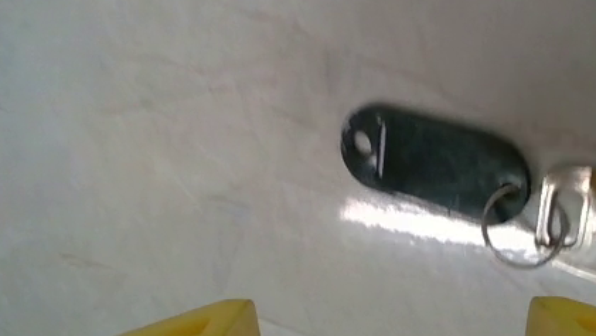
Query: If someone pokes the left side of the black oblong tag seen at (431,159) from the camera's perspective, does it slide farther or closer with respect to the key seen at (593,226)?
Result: Closer.
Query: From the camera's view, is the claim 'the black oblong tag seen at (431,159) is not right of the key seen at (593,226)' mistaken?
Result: No.
